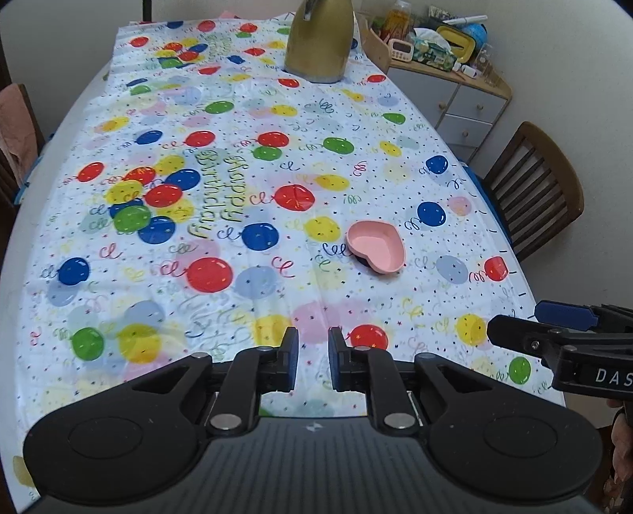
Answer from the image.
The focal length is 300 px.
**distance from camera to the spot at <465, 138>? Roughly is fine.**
approximately 100 centimetres

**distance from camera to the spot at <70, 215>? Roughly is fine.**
approximately 30 centimetres

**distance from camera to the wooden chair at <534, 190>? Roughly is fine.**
approximately 84 centimetres

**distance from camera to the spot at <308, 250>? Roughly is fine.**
approximately 34 centimetres

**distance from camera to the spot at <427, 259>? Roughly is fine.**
approximately 37 centimetres

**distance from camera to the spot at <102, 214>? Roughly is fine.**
approximately 31 centimetres

